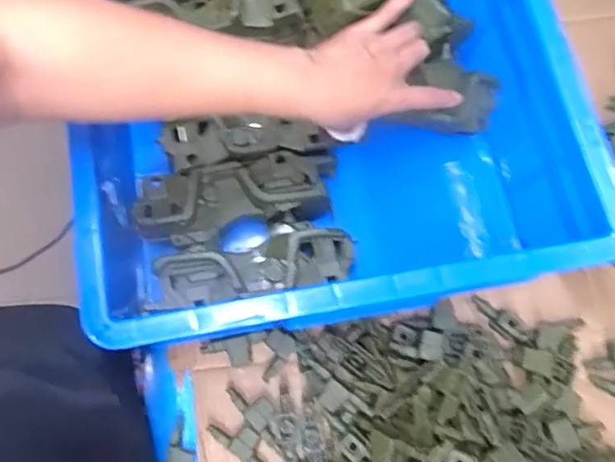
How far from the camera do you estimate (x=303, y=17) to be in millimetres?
475

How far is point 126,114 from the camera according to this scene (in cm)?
34.7

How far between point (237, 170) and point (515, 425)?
0.317m

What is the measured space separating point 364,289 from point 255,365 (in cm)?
17.5

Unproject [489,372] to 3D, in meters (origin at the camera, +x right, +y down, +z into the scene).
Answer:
(0.149, 0.116, 0.513)

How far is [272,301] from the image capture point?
0.411 m

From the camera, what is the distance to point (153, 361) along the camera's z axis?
544 millimetres

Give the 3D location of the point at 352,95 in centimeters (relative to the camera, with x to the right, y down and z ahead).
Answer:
(3.1, -9.6, 41.0)

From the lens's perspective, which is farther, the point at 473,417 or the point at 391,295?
the point at 473,417

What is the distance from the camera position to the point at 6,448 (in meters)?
0.240

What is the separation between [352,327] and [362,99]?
222 mm

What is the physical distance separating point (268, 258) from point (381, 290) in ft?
0.428

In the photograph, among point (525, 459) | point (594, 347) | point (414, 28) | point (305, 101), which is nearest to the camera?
point (305, 101)

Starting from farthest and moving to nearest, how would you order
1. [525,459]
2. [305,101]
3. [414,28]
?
[525,459], [414,28], [305,101]

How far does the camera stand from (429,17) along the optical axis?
52.3 cm

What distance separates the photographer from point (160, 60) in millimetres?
323

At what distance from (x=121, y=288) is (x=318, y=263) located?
7.21 inches

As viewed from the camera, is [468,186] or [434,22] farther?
[468,186]

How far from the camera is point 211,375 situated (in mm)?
541

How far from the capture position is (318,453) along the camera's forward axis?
0.509m

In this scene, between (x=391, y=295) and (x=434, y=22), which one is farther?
(x=434, y=22)

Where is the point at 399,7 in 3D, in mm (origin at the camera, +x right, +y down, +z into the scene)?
(70, -170, 435)

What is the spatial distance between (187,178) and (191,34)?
19.2cm
